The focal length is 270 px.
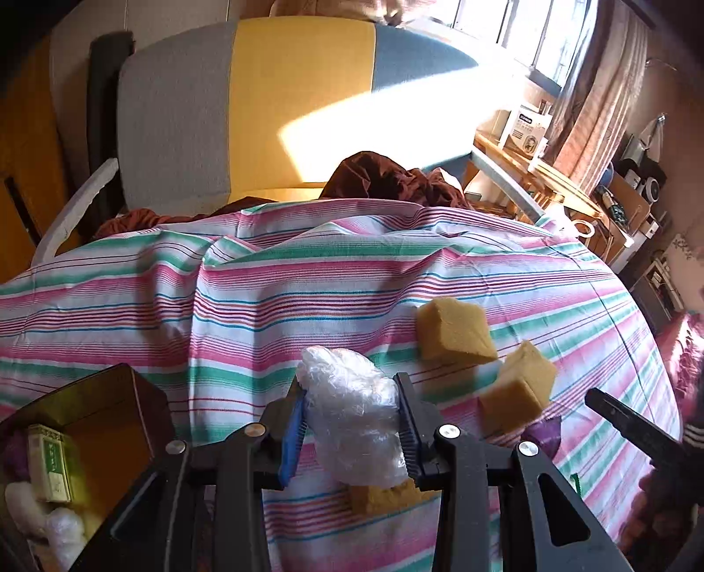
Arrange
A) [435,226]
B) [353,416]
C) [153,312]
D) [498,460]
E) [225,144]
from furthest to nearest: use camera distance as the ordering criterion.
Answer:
[225,144] → [435,226] → [153,312] → [353,416] → [498,460]

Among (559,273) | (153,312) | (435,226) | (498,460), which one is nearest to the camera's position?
(498,460)

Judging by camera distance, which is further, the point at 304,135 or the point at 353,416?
the point at 304,135

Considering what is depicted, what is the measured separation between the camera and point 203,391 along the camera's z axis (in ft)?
0.56

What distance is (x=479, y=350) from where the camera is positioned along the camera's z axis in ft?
0.71

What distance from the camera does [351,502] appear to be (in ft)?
0.50

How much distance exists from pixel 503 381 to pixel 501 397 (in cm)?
1.3

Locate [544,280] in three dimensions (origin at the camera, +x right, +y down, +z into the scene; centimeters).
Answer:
(31.3, -4.4, 35.2)

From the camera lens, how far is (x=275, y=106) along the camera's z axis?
1.773 ft

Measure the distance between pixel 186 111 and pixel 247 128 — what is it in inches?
7.49

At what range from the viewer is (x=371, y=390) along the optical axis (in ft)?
0.32

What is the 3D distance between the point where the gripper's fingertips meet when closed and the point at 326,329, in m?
0.11

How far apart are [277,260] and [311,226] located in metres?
0.12

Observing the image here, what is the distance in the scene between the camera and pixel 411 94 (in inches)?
22.82

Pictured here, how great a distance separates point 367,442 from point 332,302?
0.574 ft

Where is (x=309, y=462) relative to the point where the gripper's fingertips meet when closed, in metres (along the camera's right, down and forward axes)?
(-0.028, 0.073, 0.036)

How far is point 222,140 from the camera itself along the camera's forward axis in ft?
1.86

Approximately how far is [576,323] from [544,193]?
23.39 inches

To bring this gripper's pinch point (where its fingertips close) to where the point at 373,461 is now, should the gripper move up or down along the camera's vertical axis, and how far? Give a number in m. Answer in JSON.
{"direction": "down", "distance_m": 0.026}

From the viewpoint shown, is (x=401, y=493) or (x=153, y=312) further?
(x=153, y=312)

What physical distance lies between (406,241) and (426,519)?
260mm

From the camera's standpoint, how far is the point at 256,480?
5.9 cm

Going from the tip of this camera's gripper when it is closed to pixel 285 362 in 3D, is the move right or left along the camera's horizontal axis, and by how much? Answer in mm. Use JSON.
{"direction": "left", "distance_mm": 52}

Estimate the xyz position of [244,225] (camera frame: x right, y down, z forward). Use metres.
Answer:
(-0.149, -0.116, 0.350)

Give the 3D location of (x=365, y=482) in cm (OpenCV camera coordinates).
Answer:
(0.7, 7.3, 9.6)

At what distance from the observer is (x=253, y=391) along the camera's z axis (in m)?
0.20

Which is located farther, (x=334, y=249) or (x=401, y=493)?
(x=334, y=249)
